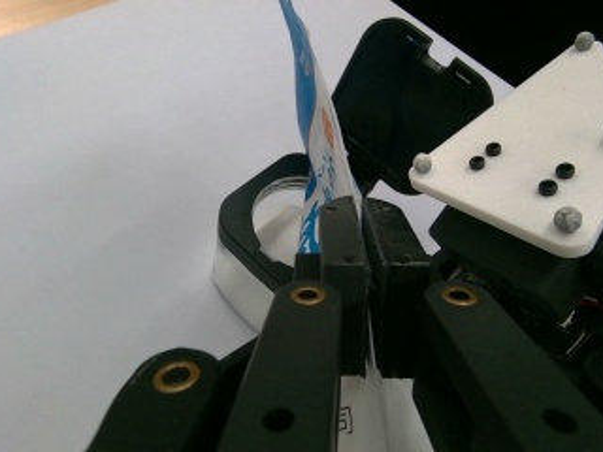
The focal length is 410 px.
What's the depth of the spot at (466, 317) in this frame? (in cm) approx. 7 cm
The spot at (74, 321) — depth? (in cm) approx. 23 cm
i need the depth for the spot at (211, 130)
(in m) approx. 0.33 m
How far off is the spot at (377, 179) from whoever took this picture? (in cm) approx. 23 cm
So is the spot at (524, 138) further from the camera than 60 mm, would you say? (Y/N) Y
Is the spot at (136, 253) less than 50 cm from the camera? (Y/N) Y
